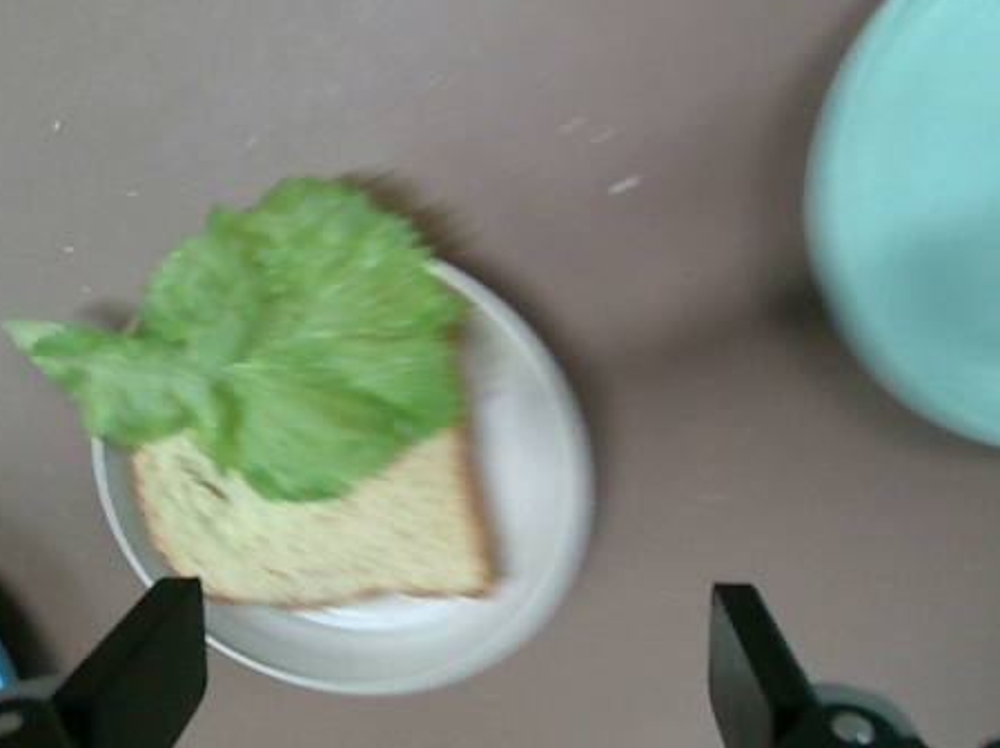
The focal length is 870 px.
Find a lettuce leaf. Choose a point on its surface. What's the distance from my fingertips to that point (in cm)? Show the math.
Where the fingertips would meet: pixel (467, 602), depth ≈ 16.4 cm
Lettuce leaf: pixel (292, 339), depth ≈ 31.8 cm
Forward = object depth − fingertip depth = 31.8 − 16.4 = 15.4 cm
Right of the fingertips ≈ -7.5 cm
Down from the fingertips ≈ -4.1 cm
Straight-line distance = √(forward² + right² + down²) = √(15.4² + (-7.5)² + (-4.1)²) = 17.6 cm
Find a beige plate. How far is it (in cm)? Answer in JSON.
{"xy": [393, 642], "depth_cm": 37.1}
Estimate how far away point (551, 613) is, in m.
0.376
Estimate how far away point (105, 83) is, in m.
0.336
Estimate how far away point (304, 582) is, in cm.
36.0
